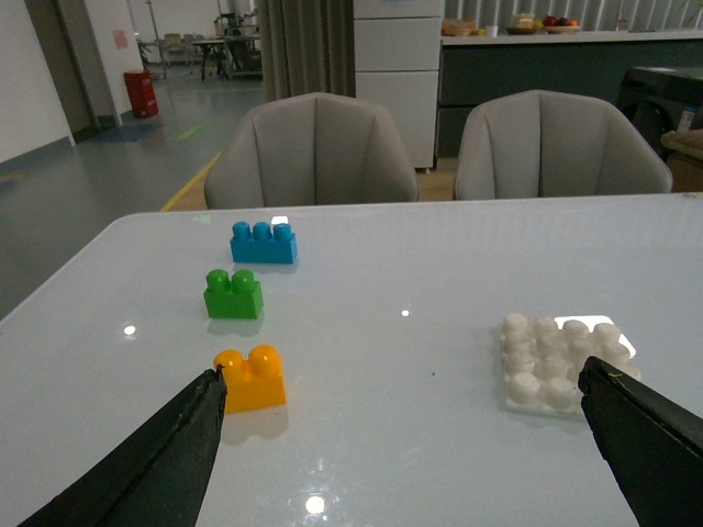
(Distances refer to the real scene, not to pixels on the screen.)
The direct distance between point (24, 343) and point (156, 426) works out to 59.3 cm.
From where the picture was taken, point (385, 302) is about 58.3 cm away.
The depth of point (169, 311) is 58.1 cm.
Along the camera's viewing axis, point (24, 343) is 53.7 cm out.
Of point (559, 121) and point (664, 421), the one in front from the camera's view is point (664, 421).
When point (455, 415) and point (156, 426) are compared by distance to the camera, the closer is point (156, 426).
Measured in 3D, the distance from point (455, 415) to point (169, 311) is 38.9 cm.
